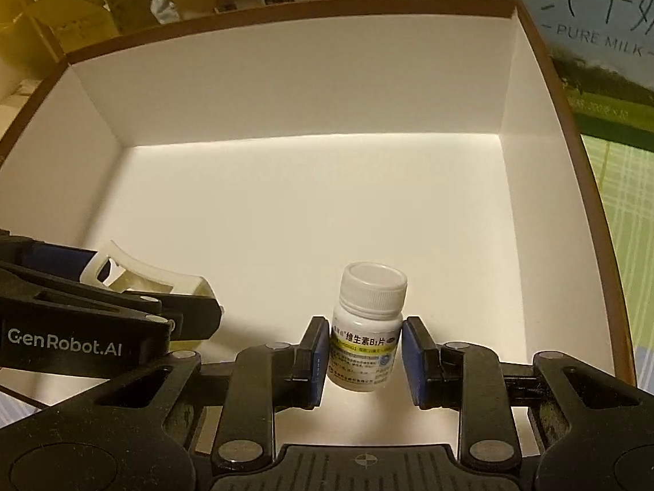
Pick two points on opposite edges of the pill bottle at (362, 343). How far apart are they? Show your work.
Physical size: about 4.3 cm
Opposite edges: (354, 391), (377, 264)
Size in the image = sqrt((377 - 354)^2 + (391 - 264)^2) = 129 px
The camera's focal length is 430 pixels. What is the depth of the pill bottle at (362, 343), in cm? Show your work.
Distance = focal length * physical size / size in the image = 430 * 4.3 / 129 = 14.3 cm
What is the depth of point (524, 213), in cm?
24.6
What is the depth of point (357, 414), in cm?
21.3
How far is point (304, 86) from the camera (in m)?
0.291
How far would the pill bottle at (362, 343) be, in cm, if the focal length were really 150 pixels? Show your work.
Distance = focal length * physical size / size in the image = 150 * 4.3 / 129 = 5.0 cm
